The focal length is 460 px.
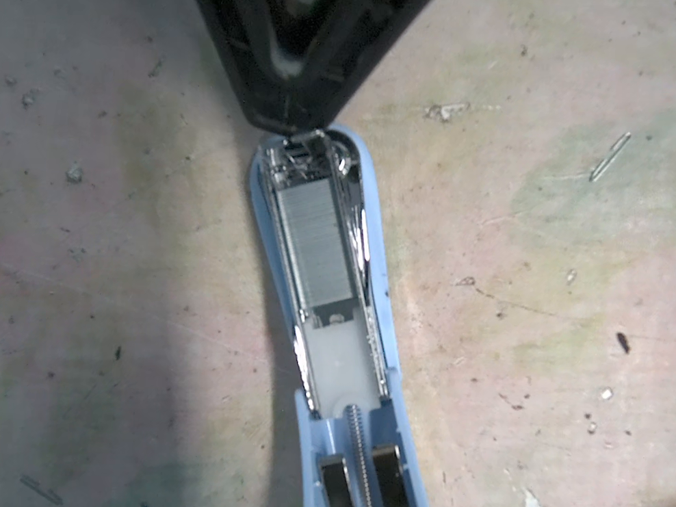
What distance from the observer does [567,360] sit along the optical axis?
0.104 meters

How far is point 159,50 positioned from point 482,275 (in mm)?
91

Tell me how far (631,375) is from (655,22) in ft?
0.245

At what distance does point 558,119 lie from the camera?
0.359ft

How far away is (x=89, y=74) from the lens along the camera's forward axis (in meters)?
0.126

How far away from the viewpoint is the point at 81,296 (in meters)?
0.121

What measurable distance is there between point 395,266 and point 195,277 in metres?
0.049

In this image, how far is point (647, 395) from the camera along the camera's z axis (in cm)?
10.0

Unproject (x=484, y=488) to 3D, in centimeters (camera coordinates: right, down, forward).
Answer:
(3.6, 5.4, 10.3)

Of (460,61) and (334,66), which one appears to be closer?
(334,66)

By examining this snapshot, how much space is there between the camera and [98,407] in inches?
4.66

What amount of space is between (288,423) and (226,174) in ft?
0.192

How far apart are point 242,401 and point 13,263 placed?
0.066m

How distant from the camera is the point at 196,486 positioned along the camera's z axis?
0.371 ft

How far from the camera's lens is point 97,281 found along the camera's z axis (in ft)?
0.397

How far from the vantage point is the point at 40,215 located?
125mm

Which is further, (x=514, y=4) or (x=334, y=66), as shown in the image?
(x=514, y=4)

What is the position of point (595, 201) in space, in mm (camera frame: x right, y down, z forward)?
(60, -11, 107)

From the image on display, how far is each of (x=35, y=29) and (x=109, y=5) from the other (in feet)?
0.062

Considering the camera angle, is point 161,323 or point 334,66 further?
point 161,323

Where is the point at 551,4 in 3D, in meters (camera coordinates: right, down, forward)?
(0.048, -0.051, 0.112)
